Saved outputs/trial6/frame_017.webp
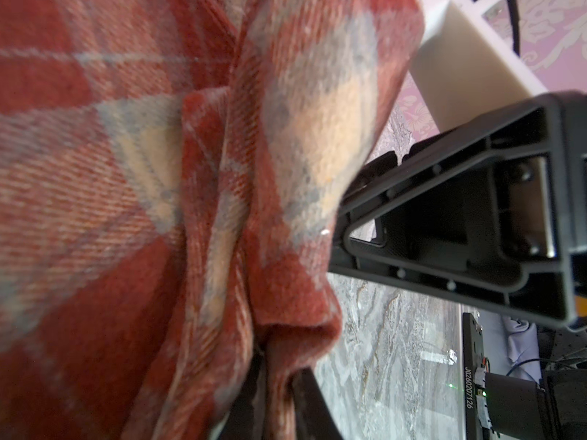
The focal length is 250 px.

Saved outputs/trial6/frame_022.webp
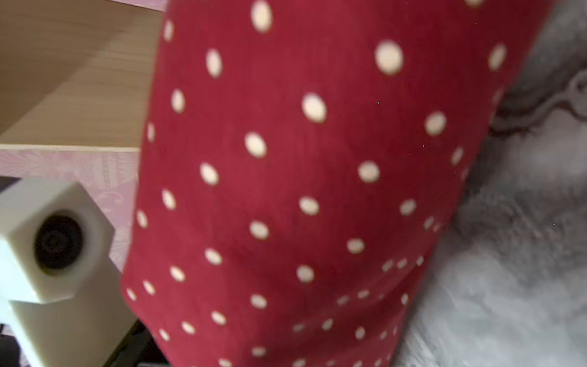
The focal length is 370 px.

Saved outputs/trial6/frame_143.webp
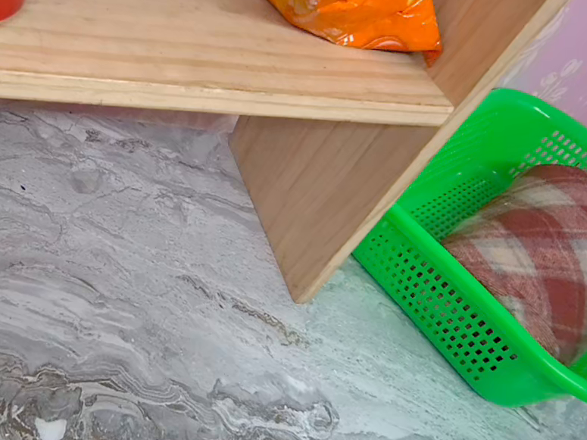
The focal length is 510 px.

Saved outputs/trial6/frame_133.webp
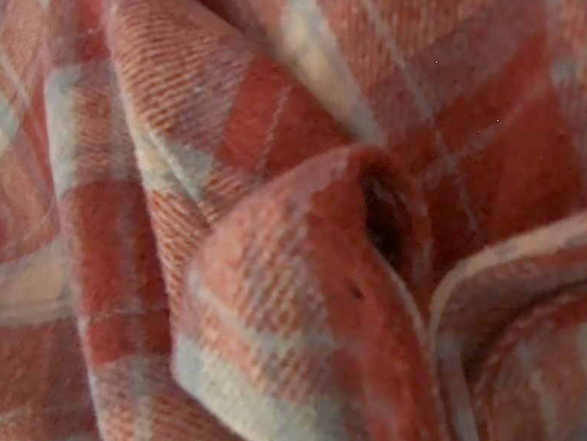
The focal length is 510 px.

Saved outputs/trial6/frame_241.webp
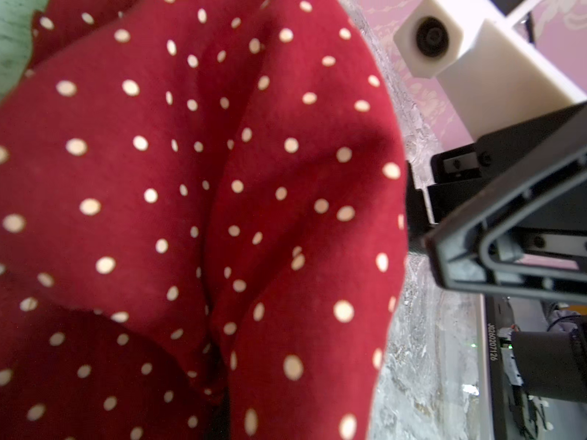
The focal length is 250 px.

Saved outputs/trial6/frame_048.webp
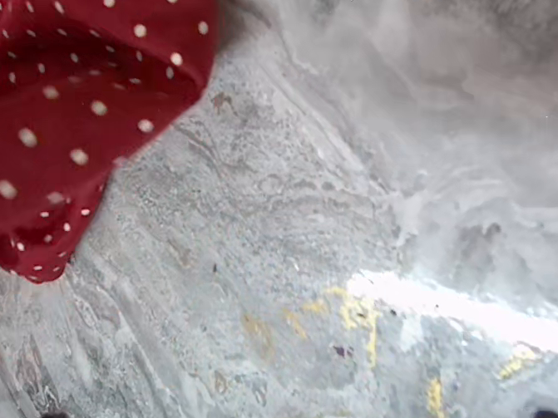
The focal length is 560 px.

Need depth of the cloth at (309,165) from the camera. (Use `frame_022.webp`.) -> 0.064 m
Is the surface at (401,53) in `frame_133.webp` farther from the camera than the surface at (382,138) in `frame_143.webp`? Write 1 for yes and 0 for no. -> 0
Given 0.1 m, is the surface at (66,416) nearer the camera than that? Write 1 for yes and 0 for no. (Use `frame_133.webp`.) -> 0
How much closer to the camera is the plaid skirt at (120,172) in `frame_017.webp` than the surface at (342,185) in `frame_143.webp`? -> 0.351 m
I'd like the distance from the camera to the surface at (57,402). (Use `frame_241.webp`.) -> 0.066 m
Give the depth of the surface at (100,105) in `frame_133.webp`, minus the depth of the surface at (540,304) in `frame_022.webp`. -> 0.076 m
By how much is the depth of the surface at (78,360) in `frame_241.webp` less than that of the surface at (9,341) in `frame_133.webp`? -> 0.145 m
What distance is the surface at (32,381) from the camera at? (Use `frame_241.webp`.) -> 0.063 m
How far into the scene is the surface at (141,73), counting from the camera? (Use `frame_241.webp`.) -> 0.065 m
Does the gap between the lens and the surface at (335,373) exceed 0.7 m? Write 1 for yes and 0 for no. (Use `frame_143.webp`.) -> 0
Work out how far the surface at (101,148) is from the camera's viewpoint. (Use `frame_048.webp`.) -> 0.163 m
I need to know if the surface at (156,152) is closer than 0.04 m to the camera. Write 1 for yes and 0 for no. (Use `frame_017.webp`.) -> 0
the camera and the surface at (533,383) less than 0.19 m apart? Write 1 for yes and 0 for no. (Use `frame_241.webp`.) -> 0
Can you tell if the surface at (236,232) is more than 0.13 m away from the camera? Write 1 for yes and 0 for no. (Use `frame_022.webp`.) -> 0
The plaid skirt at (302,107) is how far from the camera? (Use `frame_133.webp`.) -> 0.115 m
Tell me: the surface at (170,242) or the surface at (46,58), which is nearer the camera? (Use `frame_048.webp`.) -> The surface at (46,58)
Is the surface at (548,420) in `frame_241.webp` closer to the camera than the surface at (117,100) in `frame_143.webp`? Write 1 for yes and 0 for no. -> 0
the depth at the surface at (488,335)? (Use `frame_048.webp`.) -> 0.141 m
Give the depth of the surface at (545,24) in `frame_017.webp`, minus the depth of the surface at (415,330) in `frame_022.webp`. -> 0.171 m
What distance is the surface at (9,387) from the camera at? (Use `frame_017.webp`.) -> 0.061 m
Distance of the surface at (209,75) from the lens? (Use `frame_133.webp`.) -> 0.123 m
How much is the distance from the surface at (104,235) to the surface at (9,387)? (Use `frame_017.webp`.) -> 0.042 m
